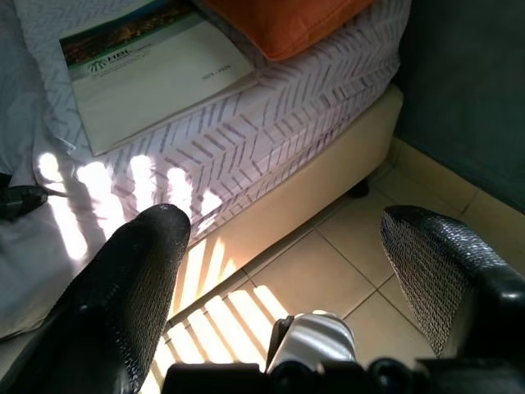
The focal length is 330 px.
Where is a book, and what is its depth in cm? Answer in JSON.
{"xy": [146, 65], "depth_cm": 43.1}
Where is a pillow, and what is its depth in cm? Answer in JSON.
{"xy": [283, 28], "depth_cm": 32.4}
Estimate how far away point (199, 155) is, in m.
0.394
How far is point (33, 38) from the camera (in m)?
0.540
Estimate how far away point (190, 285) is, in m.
0.596
